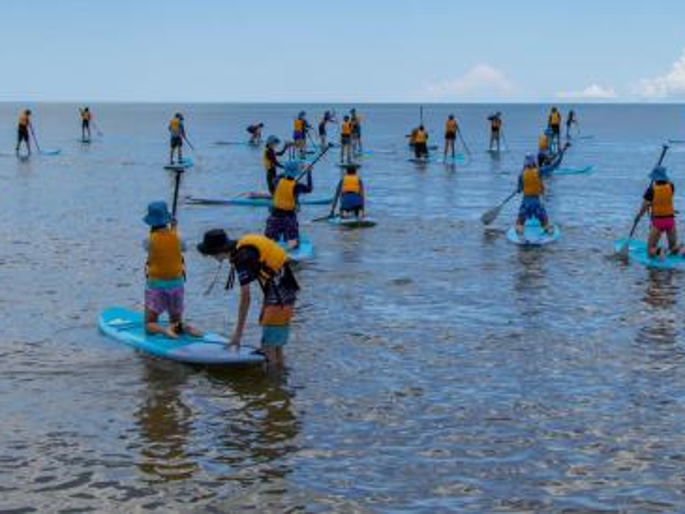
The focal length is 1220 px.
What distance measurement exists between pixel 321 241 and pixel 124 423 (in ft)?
41.5

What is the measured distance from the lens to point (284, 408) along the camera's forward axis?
35.6 ft

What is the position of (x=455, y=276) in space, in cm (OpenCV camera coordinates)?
(172, 30, 1869)

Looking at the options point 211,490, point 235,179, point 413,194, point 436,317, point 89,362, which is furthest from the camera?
point 235,179

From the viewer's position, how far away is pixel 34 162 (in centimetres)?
4858

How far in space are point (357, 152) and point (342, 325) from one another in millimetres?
40981

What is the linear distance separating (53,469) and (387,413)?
3041 millimetres

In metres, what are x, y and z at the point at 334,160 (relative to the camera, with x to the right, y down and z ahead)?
(-0.33, -4.14, 52.32)

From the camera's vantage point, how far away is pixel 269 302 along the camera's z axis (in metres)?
11.3

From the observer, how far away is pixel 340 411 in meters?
10.8

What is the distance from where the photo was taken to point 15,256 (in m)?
20.6

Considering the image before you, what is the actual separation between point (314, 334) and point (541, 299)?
13.2 feet

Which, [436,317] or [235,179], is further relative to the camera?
[235,179]

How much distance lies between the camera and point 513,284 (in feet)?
58.9

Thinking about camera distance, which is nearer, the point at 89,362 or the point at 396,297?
the point at 89,362

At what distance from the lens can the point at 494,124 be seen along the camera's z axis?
5486 centimetres

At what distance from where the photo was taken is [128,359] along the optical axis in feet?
41.4

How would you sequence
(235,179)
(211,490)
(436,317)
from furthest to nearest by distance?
1. (235,179)
2. (436,317)
3. (211,490)

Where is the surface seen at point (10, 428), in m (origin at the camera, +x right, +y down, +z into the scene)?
(-2.79, 1.44, 10.20)

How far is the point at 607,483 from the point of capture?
29.5 ft

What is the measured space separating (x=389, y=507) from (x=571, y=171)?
114ft

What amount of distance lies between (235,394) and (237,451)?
5.32 feet

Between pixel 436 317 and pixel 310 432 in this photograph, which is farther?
pixel 436 317
